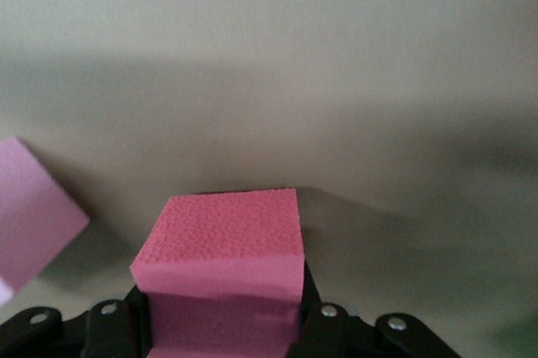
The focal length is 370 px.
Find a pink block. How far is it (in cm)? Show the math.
Pixel: (217, 266)
Endpoints: (140, 289), (302, 278)
Apparent span = sqrt((302 - 140)**2 + (289 - 278)**2) = 162 px
Actual span ~ 5.6 cm
Depth = focal length * actual span / apparent span = 370 * 5.6 / 162 = 12.8 cm
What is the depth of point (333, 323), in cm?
10.8
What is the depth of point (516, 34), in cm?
15.0
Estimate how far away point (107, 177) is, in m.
0.187
